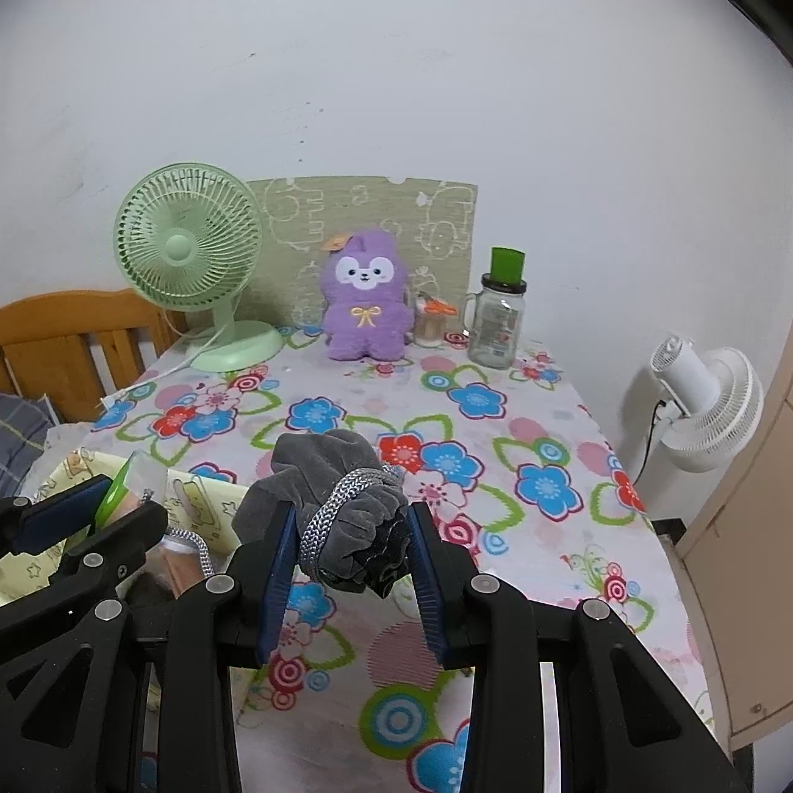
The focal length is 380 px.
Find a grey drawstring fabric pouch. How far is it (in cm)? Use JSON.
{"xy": [352, 540], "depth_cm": 10.5}
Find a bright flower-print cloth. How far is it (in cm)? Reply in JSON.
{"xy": [518, 477], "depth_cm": 37.0}
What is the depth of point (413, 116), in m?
0.462
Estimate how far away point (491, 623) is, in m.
0.064
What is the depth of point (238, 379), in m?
0.544
